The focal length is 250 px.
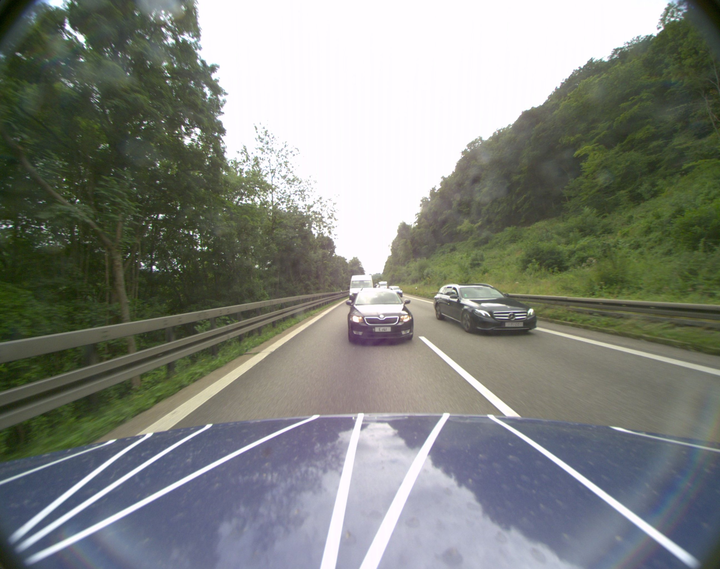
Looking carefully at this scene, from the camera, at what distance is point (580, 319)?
7.95 m

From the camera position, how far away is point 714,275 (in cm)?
904

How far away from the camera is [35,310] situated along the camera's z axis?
6.11 meters

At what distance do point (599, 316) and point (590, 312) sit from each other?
509 millimetres

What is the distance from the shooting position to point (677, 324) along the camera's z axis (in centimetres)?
572

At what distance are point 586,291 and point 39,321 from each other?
2079cm

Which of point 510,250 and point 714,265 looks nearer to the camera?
point 714,265

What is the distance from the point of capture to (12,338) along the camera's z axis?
18.3 feet

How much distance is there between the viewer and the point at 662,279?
10693 millimetres

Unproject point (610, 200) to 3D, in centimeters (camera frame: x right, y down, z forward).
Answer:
(5448, -1894, 5531)

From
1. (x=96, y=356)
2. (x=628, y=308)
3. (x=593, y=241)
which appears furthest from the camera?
(x=593, y=241)

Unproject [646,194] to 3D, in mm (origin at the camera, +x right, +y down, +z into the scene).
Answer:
(43379, -14138, 38430)

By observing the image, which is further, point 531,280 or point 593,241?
point 593,241

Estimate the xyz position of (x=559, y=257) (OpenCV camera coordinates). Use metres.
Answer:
(25.23, -3.82, 32.25)

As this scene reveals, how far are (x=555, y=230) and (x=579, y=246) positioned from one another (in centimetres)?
1884

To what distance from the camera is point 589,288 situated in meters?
12.8

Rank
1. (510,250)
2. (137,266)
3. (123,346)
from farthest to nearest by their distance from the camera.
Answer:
(510,250) → (137,266) → (123,346)

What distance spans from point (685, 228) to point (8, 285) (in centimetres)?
3798

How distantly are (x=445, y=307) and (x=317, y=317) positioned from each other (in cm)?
716

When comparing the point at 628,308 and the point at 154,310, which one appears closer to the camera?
the point at 628,308

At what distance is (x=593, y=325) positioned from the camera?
739cm

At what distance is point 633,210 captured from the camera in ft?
129

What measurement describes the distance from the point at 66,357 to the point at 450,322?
9092mm
